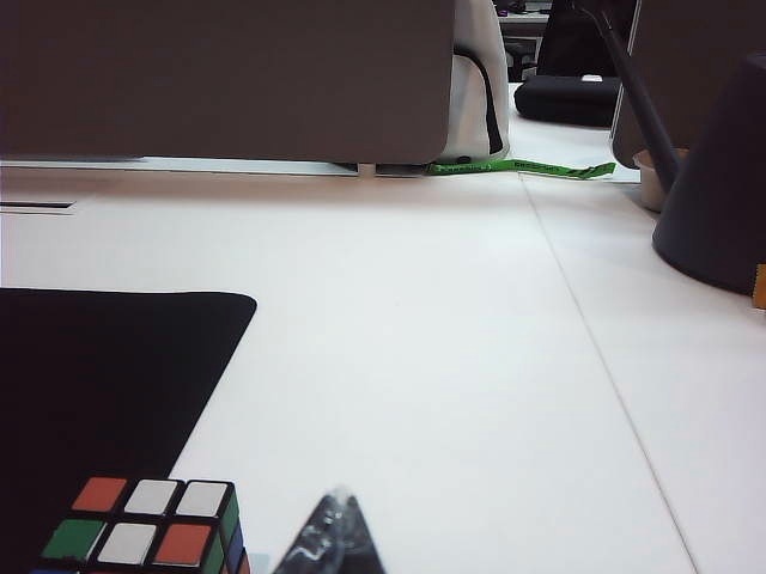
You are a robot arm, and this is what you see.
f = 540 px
end effector line-up move for the cube ... Left: 76 mm / down: 92 mm
the cube offset from the gripper tips along pointing direction ... 52 mm
